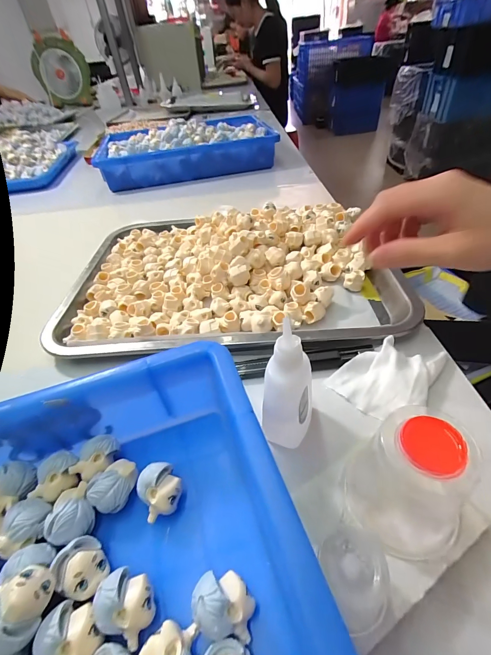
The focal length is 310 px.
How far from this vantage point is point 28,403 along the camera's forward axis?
178mm

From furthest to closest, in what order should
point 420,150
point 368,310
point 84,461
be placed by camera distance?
point 420,150
point 368,310
point 84,461

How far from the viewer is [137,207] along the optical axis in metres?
0.598

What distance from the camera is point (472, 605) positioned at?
0.145 m

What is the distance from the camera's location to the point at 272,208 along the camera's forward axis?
393 millimetres

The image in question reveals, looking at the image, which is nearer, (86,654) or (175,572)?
(86,654)

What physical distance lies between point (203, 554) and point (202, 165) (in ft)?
2.122

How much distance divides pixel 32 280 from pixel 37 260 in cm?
4.8

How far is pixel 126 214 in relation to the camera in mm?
611

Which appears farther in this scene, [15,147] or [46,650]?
[15,147]

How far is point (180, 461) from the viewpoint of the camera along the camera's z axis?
207 mm

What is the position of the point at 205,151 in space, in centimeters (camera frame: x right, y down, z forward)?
(-7.8, -34.5, 60.8)

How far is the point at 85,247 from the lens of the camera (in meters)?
0.650

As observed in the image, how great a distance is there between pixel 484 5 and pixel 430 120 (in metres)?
0.547

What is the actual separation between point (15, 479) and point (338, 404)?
0.708ft

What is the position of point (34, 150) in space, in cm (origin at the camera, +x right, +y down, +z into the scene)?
(-50.9, -42.7, 74.9)

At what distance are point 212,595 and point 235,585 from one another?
0.013 meters

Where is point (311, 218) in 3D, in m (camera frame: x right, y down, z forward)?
(0.084, -0.137, 0.392)

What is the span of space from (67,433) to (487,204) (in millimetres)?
307

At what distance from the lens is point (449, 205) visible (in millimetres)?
205

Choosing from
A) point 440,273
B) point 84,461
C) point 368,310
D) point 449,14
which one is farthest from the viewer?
point 449,14

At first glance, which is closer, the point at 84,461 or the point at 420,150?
the point at 84,461

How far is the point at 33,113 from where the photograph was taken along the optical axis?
112.7 cm
